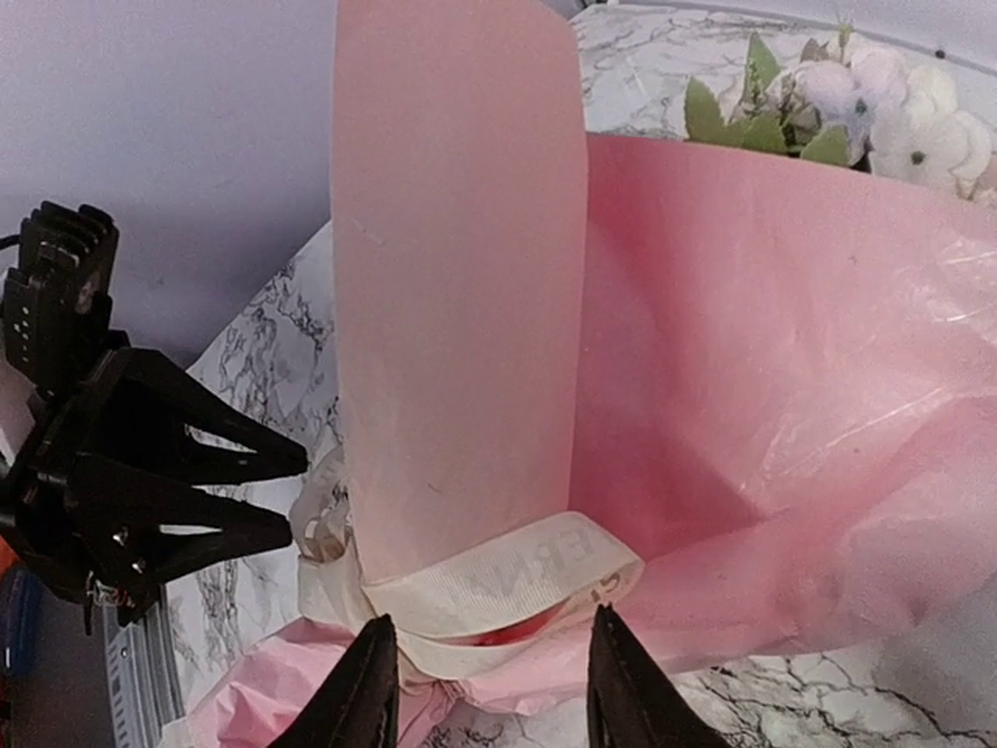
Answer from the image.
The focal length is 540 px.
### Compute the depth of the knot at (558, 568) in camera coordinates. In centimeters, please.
Around 14 centimeters.

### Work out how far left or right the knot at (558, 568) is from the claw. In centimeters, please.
Right by 2 centimeters.

